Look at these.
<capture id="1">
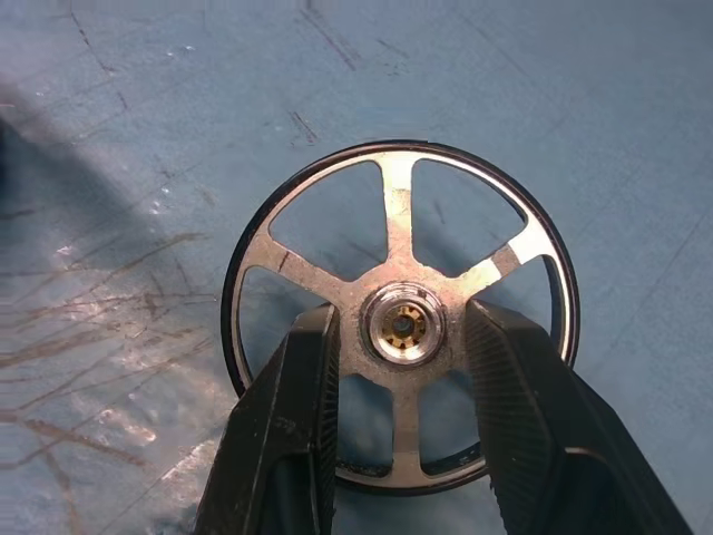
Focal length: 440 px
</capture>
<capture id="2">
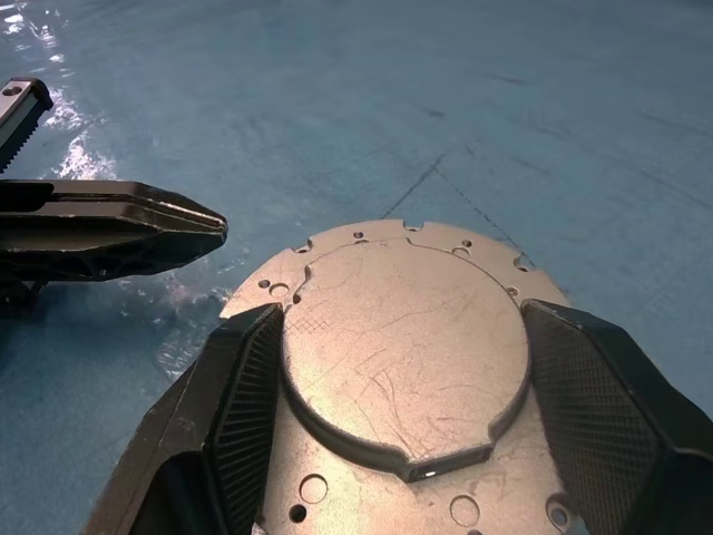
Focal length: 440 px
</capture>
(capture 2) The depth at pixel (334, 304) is 4.1 in.
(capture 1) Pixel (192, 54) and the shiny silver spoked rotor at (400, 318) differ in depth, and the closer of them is the shiny silver spoked rotor at (400, 318).
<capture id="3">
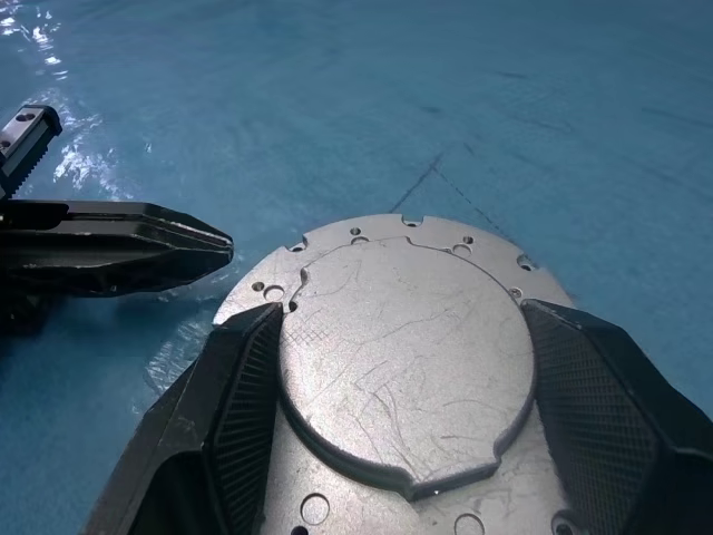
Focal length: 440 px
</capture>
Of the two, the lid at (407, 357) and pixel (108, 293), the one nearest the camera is the lid at (407, 357).
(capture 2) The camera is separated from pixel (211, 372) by 2.9 in.
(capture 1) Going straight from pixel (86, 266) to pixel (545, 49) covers 8.5 in.
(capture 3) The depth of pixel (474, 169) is 8.2 in.
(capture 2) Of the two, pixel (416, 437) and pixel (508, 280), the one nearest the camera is pixel (416, 437).
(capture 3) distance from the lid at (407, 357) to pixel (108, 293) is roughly 4.2 in
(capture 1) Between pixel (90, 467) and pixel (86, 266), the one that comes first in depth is pixel (90, 467).
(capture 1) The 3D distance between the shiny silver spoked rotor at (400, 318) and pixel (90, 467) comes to 3.5 in.
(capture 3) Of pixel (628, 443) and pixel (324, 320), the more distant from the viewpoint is pixel (324, 320).
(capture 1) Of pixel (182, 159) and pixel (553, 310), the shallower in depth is pixel (553, 310).
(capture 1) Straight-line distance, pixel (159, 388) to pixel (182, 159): 3.1 in.
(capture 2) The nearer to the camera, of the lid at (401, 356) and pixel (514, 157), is the lid at (401, 356).
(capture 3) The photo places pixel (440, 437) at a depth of 3.2 in.
